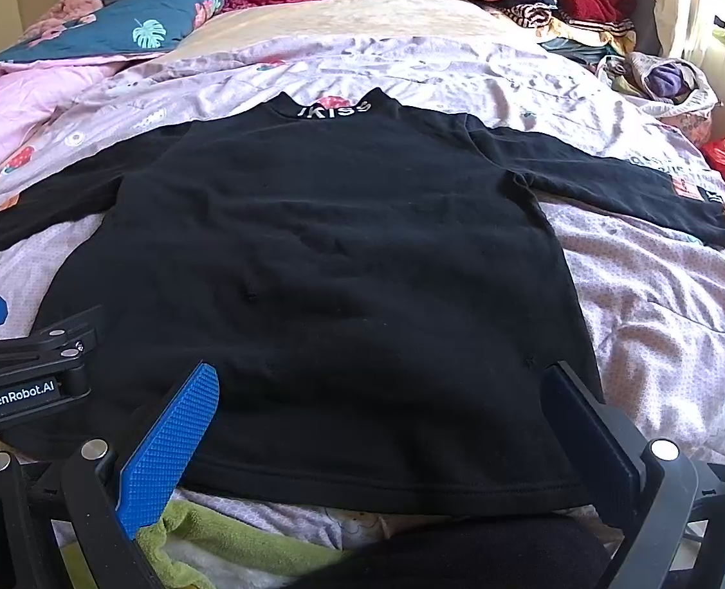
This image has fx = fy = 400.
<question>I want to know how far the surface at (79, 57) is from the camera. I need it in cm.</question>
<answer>67</answer>
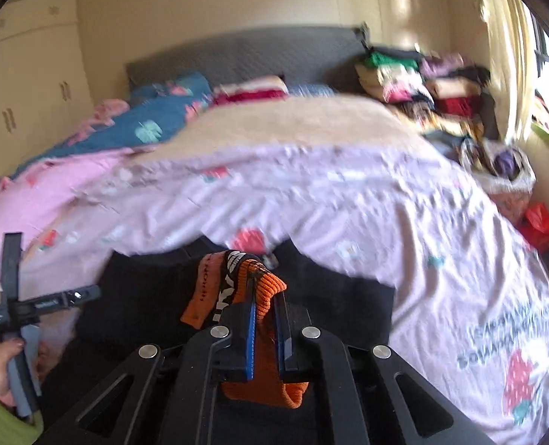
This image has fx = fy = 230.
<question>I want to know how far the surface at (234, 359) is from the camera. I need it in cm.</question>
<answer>7</answer>
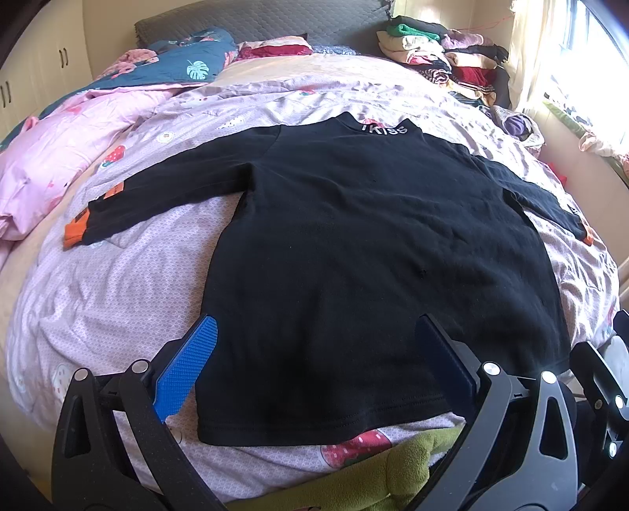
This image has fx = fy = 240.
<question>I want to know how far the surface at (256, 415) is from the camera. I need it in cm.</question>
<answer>14</answer>
